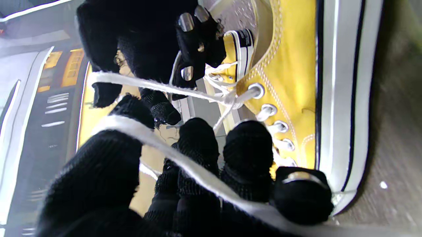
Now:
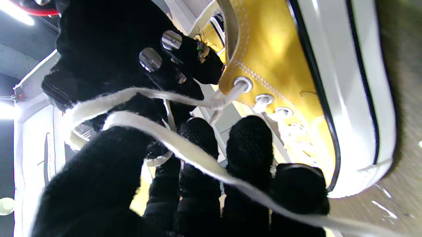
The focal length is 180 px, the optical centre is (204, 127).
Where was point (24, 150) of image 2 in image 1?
out of view
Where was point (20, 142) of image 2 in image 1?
out of view
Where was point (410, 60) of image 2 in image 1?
[394, 108]
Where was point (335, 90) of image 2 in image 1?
[331, 115]
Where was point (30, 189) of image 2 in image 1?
out of view
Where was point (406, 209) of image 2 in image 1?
out of view
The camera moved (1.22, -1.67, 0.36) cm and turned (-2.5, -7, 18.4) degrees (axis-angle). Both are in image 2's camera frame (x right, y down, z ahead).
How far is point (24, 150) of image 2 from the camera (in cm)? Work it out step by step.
In image 1: out of view, so can't triangulate
Depth by eye ≈ 82.7 cm
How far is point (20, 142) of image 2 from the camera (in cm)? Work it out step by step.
In image 1: out of view, so can't triangulate
Depth by eye ≈ 86.1 cm
